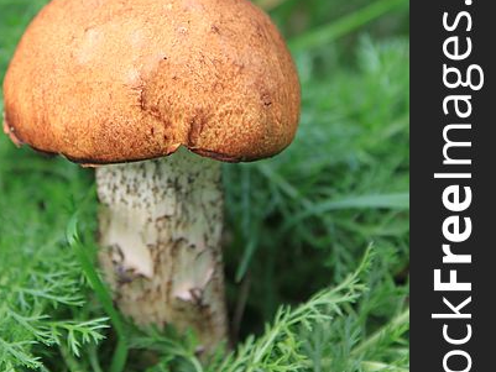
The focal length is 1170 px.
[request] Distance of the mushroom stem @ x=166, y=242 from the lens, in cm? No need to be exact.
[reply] Looks like 34 centimetres.
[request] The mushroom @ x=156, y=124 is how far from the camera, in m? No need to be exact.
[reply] About 0.30 metres.
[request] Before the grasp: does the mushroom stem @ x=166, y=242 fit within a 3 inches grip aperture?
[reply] yes
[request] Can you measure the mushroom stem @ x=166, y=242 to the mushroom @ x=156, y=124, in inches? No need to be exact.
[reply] Somewhere around 2 inches.
